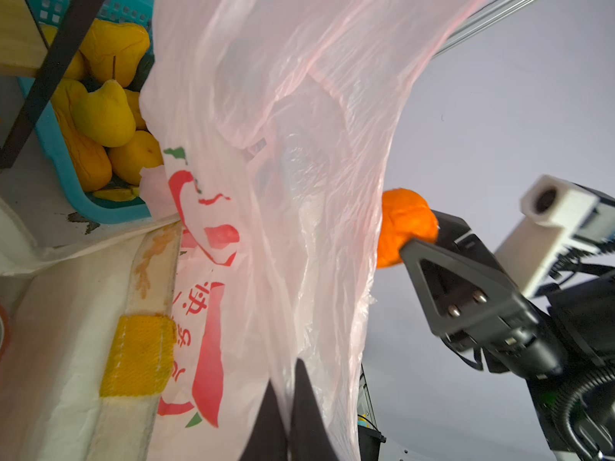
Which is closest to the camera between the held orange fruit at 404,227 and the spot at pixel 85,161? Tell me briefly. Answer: The held orange fruit at 404,227, it seems.
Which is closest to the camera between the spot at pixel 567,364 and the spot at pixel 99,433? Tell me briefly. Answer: The spot at pixel 99,433, it seems.
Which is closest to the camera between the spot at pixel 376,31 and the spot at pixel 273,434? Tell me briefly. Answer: The spot at pixel 273,434, it seems.
